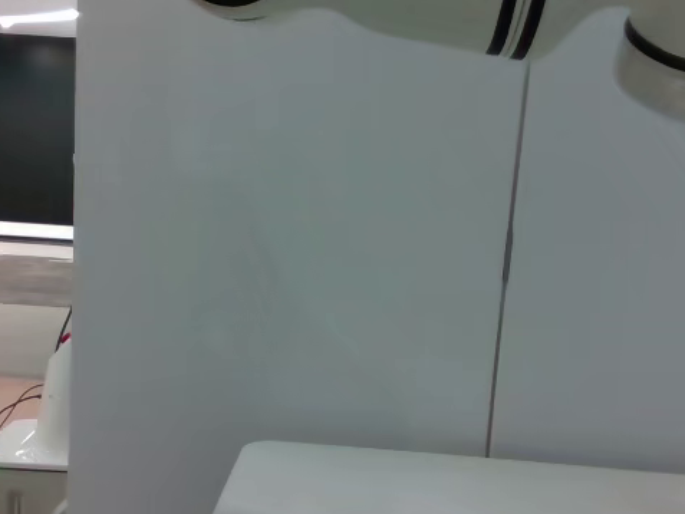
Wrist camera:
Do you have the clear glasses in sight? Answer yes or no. No
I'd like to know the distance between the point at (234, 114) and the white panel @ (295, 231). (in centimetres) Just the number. 10.9
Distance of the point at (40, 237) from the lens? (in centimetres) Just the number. 424.3
